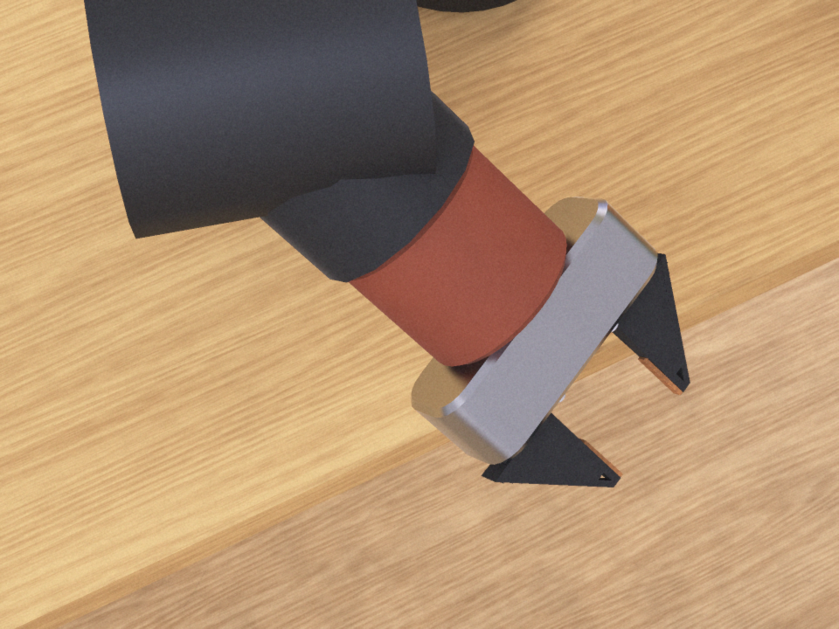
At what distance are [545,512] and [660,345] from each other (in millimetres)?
1057

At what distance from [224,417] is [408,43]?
28.7 centimetres

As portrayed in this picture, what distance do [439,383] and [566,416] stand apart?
1.126 m

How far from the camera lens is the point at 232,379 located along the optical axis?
31.16 inches

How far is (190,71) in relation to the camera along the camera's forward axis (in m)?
0.540

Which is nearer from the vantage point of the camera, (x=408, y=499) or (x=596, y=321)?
(x=596, y=321)

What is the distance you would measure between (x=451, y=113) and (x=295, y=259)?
9.00 inches

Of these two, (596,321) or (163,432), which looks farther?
(163,432)

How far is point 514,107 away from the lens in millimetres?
855

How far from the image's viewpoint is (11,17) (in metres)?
0.874

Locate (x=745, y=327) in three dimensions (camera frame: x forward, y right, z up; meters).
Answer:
(1.789, 0.347, -0.013)

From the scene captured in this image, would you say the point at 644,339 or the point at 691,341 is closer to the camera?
the point at 644,339

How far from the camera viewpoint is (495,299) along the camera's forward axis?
59.9 centimetres

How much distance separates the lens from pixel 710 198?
83.5 cm

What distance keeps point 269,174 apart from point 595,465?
186 millimetres

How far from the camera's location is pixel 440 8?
872 millimetres

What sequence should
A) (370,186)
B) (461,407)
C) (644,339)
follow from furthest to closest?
(644,339) → (461,407) → (370,186)

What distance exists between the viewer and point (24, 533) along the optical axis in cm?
75.9

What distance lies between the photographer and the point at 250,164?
0.555m

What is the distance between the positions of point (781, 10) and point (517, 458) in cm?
35.8

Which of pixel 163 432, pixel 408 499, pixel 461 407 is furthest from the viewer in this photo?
pixel 408 499

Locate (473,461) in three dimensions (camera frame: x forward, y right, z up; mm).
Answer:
(1722, 55, -151)

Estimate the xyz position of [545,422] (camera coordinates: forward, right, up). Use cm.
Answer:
(64.3, 4.8, -4.1)
